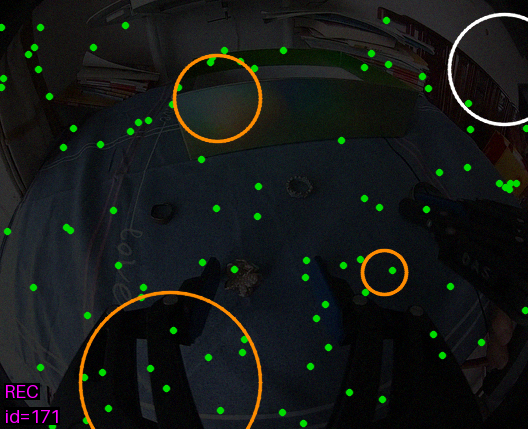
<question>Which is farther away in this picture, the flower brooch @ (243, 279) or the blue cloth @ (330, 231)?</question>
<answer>the blue cloth</answer>
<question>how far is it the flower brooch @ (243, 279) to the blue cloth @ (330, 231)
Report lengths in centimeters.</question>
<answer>7.1 centimeters</answer>
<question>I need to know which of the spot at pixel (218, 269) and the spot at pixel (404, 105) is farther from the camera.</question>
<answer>the spot at pixel (404, 105)</answer>
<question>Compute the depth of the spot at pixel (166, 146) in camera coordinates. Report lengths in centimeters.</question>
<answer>21.8 centimeters</answer>
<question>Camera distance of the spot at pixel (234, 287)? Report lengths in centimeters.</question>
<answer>11.7 centimeters</answer>
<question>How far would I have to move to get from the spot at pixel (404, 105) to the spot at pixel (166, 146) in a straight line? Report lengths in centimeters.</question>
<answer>29.4 centimeters</answer>
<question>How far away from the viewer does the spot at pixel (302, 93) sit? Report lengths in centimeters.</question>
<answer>15.8 centimeters</answer>
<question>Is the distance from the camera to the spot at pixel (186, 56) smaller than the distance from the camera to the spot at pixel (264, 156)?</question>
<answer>no</answer>
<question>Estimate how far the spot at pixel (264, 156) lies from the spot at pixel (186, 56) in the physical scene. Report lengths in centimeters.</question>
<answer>50.7 centimeters</answer>
